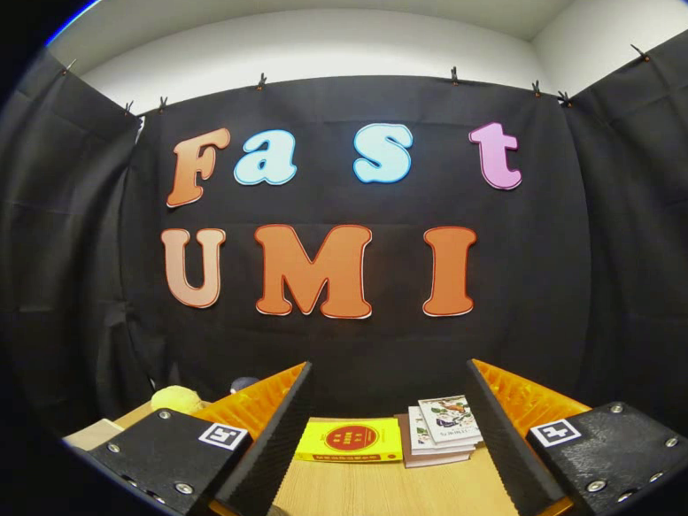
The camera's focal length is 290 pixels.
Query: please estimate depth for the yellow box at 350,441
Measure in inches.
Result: 24.5
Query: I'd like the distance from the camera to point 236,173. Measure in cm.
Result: 108.4
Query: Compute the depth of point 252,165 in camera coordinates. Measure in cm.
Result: 107.7
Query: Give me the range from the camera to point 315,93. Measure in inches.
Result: 42.5
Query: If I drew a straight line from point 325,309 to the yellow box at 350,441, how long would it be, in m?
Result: 0.493
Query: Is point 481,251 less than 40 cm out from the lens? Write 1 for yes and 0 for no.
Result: 0
